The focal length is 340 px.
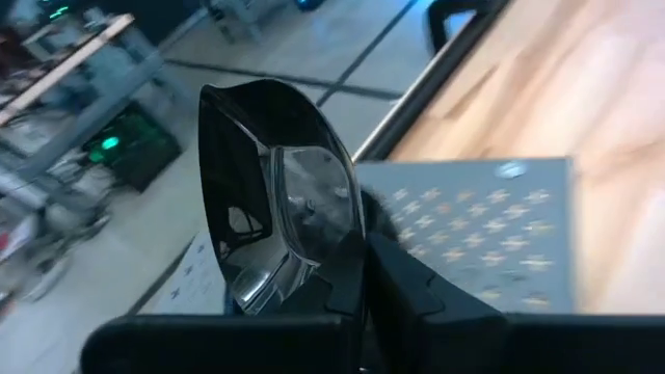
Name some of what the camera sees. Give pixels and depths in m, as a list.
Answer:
- glossy black mini plate (269, 187): 0.136 m

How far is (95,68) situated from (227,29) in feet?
5.659

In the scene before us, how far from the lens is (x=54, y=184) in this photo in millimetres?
2508

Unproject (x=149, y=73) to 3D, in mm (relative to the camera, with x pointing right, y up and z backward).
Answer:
(-1409, 890, -2530)

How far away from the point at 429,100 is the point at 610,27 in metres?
0.206

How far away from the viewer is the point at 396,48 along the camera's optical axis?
225.0 cm

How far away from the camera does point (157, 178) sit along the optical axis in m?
2.633

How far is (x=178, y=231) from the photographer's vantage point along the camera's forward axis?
6.865ft

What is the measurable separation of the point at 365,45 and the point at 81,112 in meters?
2.126

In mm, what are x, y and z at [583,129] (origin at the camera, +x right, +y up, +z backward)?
(232, 57, -312)

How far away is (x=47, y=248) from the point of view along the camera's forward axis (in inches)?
100.91

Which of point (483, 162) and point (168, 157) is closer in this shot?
point (483, 162)

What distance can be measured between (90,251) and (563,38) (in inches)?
115.09

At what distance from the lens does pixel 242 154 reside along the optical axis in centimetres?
13.6

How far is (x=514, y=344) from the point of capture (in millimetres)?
36

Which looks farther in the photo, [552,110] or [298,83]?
[298,83]

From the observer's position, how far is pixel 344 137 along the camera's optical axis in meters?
1.908

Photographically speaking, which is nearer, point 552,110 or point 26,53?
point 552,110
